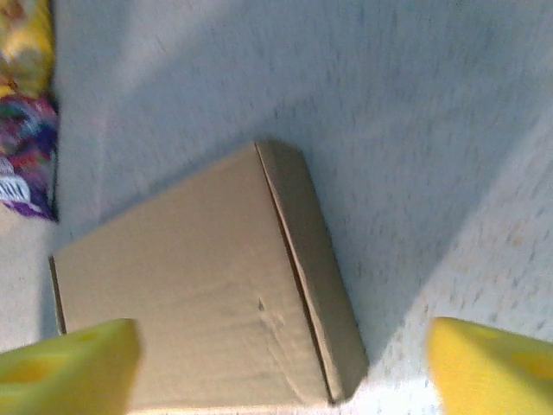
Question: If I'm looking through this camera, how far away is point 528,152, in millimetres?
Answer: 180 mm.

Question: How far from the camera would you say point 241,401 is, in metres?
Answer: 0.214 m.

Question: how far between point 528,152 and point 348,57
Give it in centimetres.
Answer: 12.5 cm.

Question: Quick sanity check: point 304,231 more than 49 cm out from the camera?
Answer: Nope.

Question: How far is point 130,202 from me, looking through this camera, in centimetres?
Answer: 35.4 cm.

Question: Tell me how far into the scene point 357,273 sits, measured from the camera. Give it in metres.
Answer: 0.229 m.

